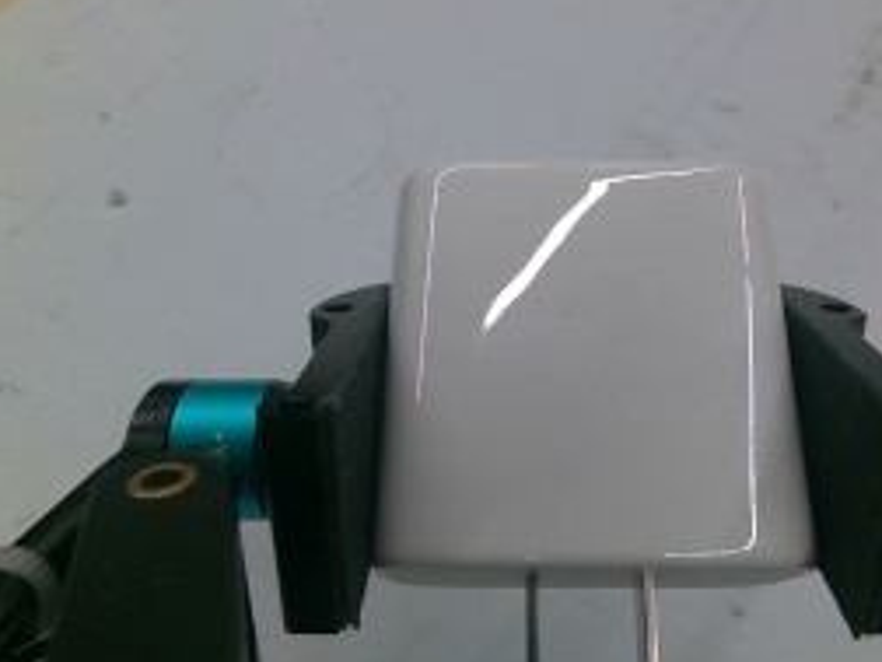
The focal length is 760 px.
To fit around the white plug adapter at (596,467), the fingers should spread 5 cm.
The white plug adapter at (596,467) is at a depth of 9 cm.
